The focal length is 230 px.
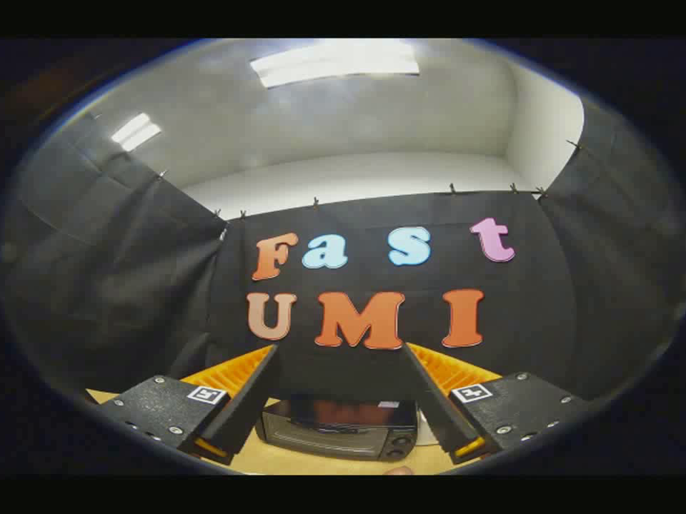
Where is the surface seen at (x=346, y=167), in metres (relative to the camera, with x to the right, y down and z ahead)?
(0.041, -1.075, 2.240)

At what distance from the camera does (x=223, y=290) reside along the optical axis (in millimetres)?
1136

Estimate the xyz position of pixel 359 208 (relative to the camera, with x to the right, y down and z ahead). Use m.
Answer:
(0.083, -0.274, 1.117)

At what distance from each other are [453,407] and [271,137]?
2562 mm

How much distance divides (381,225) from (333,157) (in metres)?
1.721

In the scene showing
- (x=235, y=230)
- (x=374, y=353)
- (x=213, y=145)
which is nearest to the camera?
(x=374, y=353)

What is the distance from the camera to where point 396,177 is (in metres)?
2.099

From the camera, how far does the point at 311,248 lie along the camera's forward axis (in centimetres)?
108.9

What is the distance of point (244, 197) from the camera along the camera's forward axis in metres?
2.285

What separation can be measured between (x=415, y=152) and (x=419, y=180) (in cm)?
51.4

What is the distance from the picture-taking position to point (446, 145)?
2.099 metres

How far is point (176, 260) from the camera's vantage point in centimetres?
101.8

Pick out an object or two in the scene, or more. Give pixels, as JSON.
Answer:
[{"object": "toaster oven", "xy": [338, 427]}]

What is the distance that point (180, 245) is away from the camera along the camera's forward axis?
3.454 feet

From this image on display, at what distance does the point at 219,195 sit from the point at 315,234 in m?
1.970

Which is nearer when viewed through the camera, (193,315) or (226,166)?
(193,315)

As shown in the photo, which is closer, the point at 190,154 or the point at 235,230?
the point at 235,230

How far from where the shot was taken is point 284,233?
1.170 m
